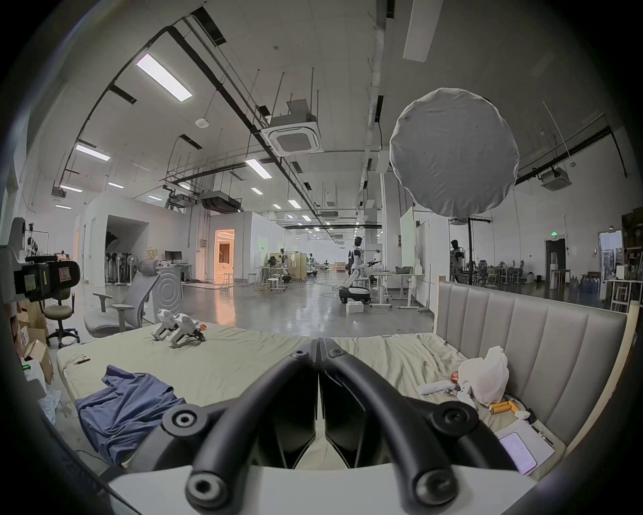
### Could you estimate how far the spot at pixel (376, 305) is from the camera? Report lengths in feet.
12.6ft

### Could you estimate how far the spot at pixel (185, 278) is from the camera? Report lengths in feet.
20.9ft

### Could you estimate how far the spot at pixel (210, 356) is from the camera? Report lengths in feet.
2.5ft

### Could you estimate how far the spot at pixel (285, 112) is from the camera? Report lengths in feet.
14.5ft

